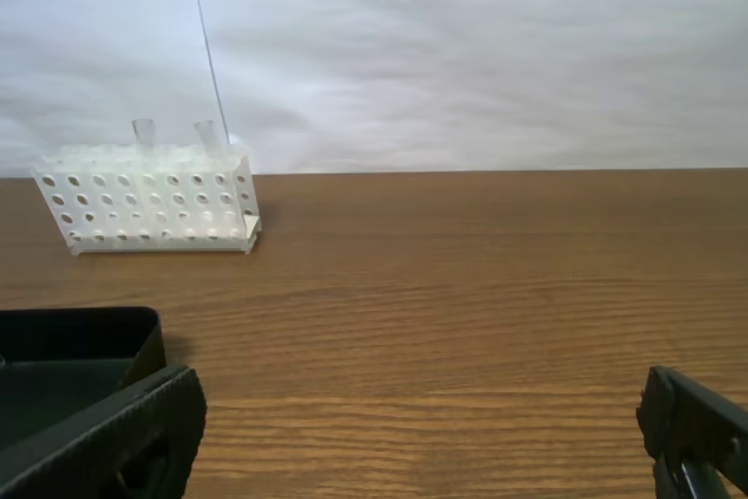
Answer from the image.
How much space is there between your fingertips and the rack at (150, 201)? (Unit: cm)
roughly 42.1 centimetres
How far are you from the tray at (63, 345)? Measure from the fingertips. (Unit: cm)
roughly 34.1 centimetres
